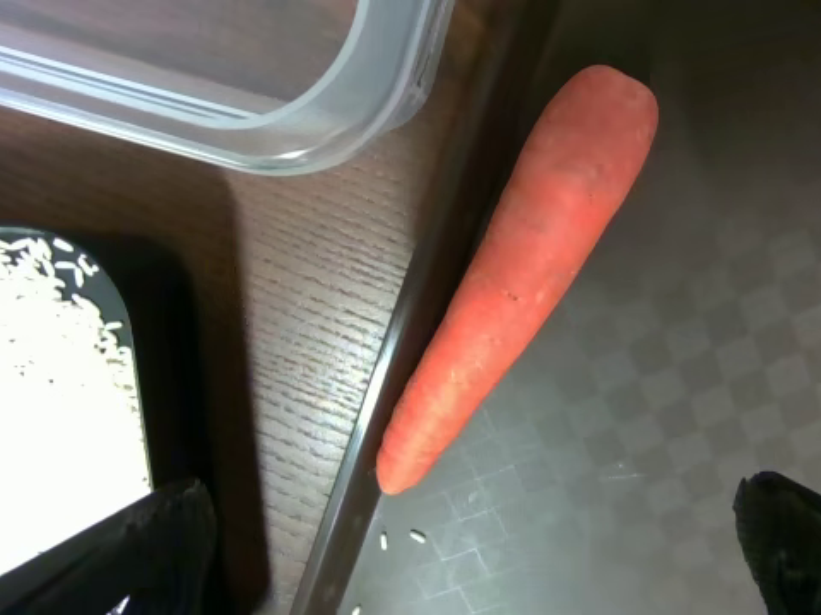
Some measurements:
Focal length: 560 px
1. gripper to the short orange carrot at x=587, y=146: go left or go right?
Right.
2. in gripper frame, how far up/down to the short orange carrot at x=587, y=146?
4.8 cm up.
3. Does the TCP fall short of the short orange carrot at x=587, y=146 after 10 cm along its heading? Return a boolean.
False
